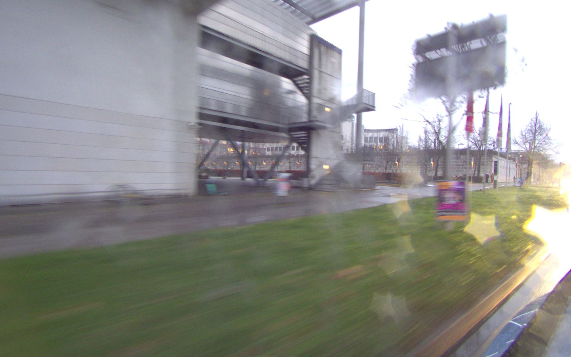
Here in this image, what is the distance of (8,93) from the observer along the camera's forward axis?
372 inches

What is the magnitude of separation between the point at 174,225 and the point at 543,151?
54522mm

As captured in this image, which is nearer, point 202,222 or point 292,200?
point 202,222

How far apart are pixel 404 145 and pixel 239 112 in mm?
54101

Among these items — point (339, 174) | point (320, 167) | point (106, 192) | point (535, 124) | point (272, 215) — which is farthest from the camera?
point (535, 124)

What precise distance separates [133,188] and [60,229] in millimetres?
5908

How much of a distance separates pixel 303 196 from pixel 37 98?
11.5 m

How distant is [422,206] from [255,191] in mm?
9097

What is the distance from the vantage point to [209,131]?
22145 millimetres

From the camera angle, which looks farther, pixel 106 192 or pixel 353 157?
pixel 353 157

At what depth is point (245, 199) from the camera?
13225 mm

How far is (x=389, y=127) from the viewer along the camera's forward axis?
192ft

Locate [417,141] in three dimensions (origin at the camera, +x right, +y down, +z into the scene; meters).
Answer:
(24.37, -5.80, 53.16)

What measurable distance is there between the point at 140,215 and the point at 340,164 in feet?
54.3

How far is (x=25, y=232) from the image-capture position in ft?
20.6

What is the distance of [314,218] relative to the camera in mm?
7849

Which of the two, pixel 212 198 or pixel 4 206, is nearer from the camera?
pixel 4 206

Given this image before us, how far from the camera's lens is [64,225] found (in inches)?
276

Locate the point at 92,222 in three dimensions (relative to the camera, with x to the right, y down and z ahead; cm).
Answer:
(-479, 115, 750)

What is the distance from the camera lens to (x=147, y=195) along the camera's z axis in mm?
12130

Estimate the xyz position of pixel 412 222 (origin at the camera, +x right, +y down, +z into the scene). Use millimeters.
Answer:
(3254, 1146, 7376)

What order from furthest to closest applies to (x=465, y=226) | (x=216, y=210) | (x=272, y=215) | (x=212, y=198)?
(x=212, y=198), (x=216, y=210), (x=272, y=215), (x=465, y=226)

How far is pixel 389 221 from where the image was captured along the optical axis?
7491mm
